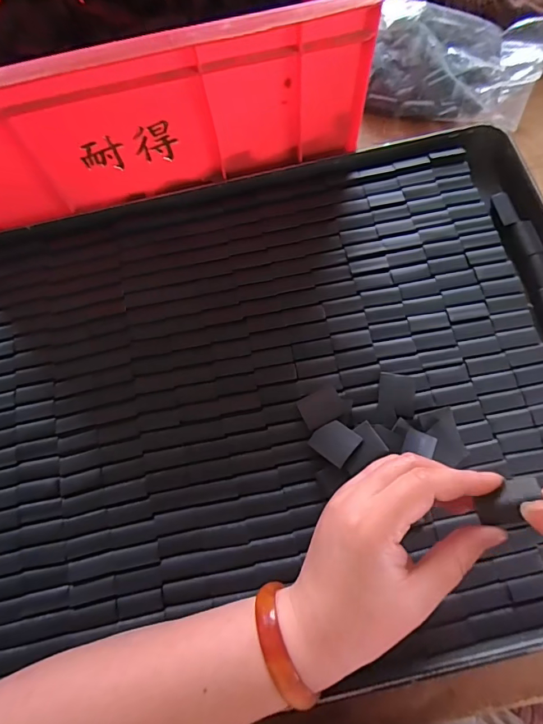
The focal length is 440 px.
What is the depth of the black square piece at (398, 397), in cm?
32.7
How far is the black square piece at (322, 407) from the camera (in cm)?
32.7
